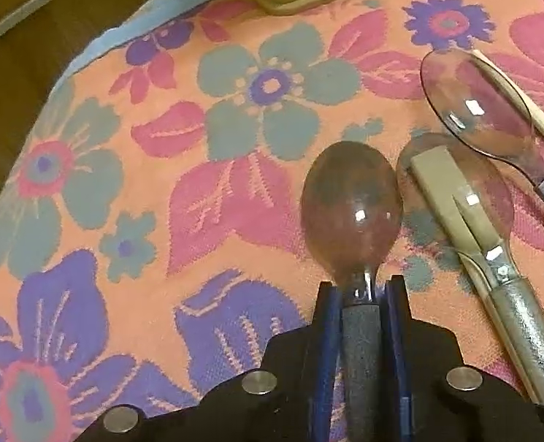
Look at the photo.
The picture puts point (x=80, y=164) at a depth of 19.3 centimetres.
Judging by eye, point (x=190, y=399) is 13.0 centimetres from the camera.
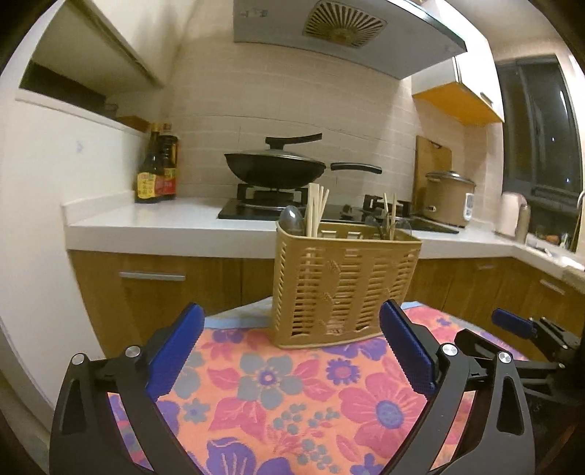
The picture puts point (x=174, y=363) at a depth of 7.3 centimetres.
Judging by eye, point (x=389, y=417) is 15.6 centimetres from the camera.
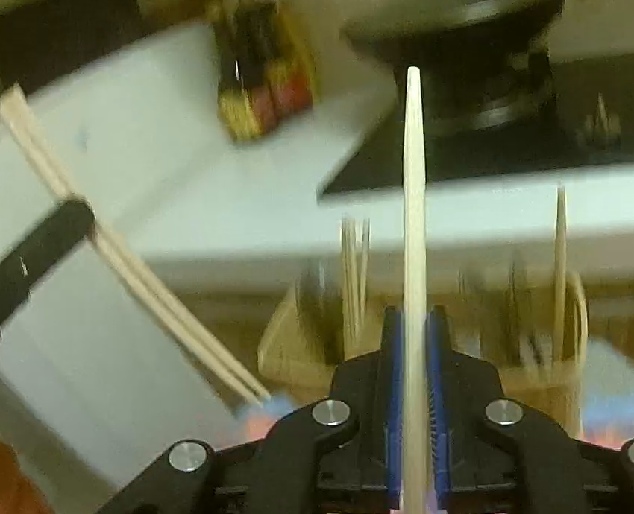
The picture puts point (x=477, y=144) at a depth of 47.9 centimetres.
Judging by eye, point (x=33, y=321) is 54.5 centimetres from the camera.
